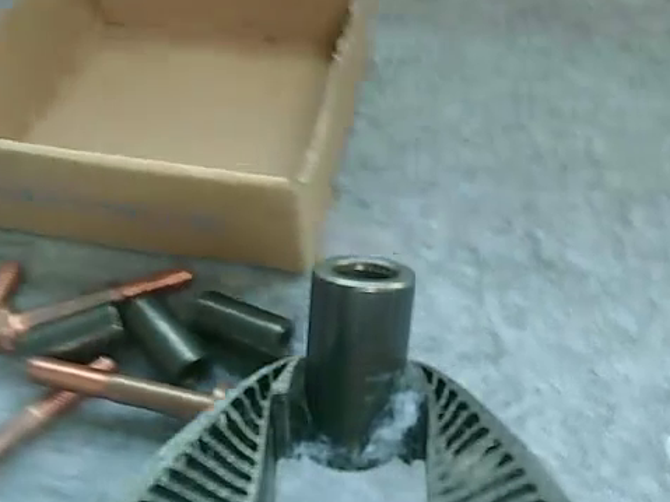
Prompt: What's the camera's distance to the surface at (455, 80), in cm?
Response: Somewhere near 31.9 cm.

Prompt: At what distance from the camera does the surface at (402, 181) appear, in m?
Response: Approximately 0.282 m.

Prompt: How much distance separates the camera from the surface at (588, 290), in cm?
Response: Depth: 24.2 cm.

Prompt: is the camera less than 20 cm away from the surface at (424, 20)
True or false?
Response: False

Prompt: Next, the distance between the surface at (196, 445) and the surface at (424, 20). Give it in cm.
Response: ~30.6 cm

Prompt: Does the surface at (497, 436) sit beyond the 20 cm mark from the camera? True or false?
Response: False

